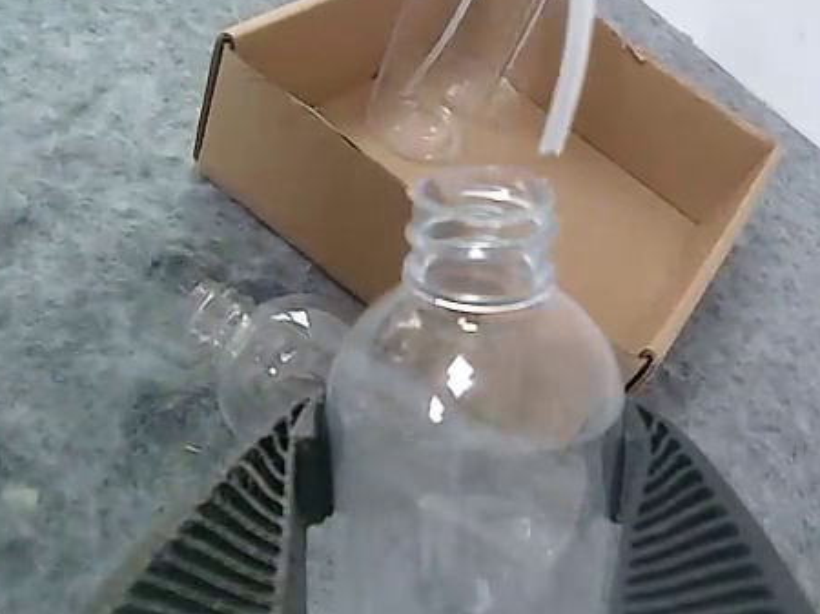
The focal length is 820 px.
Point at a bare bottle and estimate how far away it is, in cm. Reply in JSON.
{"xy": [265, 352], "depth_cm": 20.7}
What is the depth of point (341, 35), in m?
0.27
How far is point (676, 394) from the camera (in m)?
0.25
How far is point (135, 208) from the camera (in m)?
0.23
